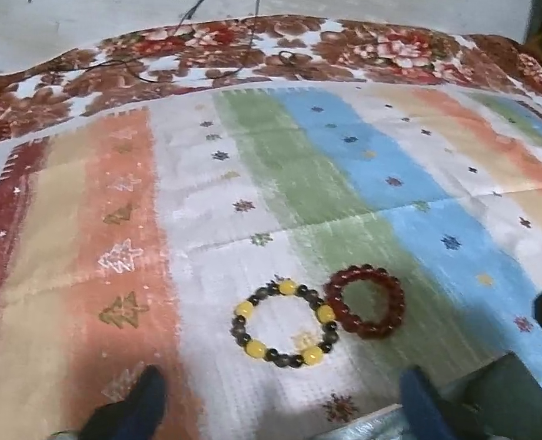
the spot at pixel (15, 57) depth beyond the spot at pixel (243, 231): 46 cm
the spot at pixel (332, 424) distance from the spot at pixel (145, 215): 28 cm
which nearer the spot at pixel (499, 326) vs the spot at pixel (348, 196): The spot at pixel (499, 326)
